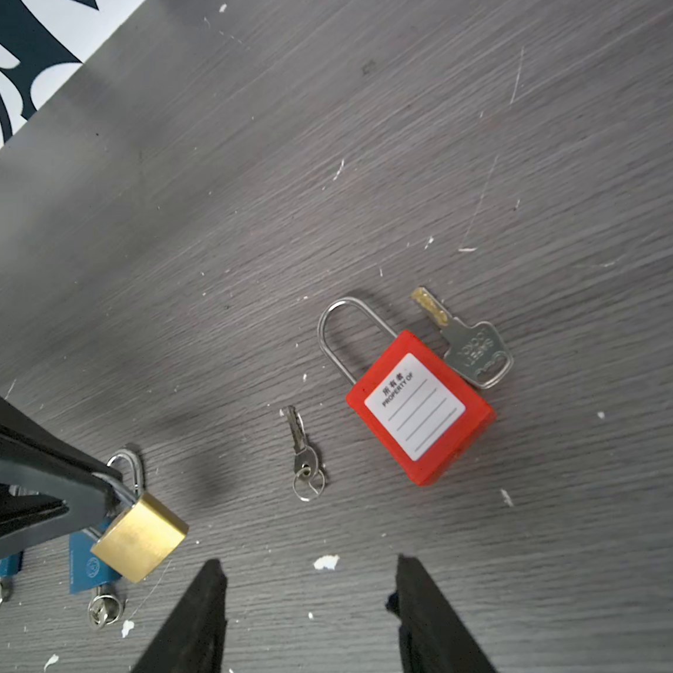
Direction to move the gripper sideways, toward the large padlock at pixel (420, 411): right.
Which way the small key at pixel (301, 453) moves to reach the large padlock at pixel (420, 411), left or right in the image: right.
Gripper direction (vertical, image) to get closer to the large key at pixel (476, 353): up.
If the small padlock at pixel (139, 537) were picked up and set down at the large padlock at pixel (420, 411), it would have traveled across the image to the right.
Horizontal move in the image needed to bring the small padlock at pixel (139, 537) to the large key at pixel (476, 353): right.
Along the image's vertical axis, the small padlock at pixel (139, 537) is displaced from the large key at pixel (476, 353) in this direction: down.
